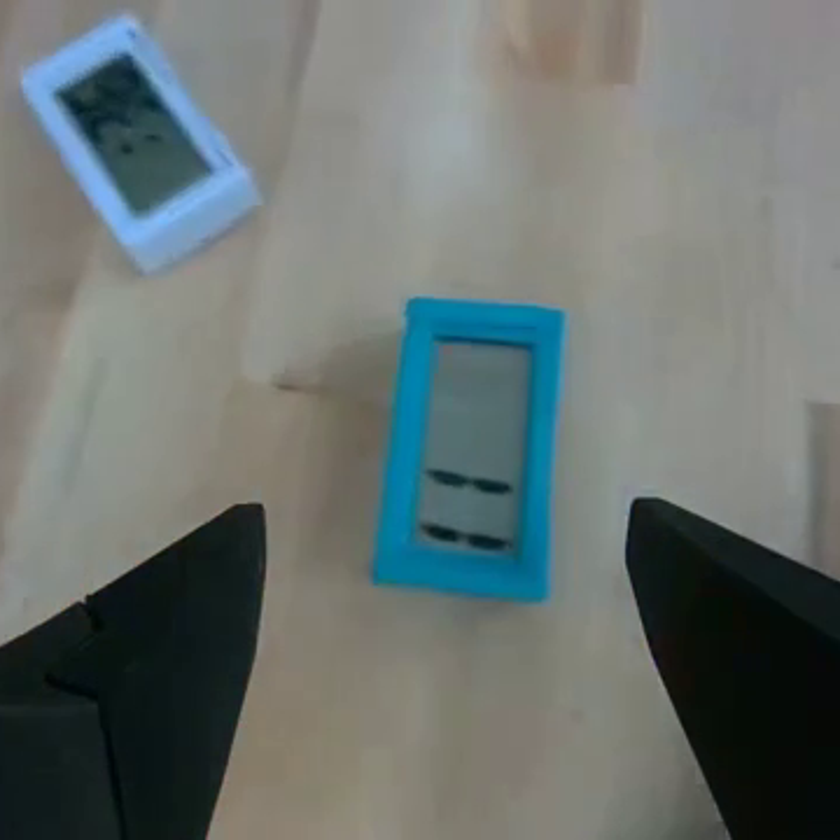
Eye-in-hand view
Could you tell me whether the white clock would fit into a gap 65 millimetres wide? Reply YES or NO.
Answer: YES
